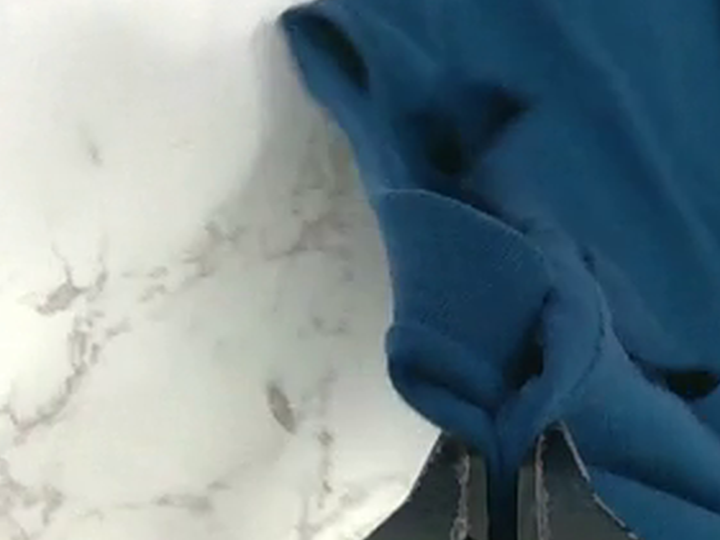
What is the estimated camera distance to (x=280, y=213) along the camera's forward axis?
0.31 m

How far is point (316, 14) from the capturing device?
30.7 cm

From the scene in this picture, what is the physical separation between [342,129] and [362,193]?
2.4 centimetres

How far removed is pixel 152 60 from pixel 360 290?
91 millimetres

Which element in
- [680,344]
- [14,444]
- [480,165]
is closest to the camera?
[14,444]

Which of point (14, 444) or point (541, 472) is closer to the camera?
point (541, 472)

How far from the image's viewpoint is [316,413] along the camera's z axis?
12.30 inches

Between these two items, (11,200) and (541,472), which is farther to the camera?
(11,200)

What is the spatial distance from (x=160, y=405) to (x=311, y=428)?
0.05 metres

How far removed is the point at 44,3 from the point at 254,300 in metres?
0.10

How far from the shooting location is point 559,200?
356 mm

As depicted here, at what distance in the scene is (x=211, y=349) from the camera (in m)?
0.30

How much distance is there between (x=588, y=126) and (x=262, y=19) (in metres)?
0.12

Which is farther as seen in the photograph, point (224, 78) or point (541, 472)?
point (224, 78)

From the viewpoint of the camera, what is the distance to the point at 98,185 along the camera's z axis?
0.28 m

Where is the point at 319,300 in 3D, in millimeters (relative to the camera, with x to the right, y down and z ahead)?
(-12, 10, 314)

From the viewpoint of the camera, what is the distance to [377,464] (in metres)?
0.32

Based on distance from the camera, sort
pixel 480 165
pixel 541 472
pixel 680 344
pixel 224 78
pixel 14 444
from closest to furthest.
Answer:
pixel 541 472
pixel 14 444
pixel 224 78
pixel 480 165
pixel 680 344

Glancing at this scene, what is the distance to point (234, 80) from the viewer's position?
303mm

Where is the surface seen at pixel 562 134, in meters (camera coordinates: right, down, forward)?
(0.073, -0.049, 0.357)

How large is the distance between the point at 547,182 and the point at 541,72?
1.53 inches

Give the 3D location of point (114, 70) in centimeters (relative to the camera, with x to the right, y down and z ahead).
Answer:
(-6.5, -5.3, 28.5)

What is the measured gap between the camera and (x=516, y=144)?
345mm
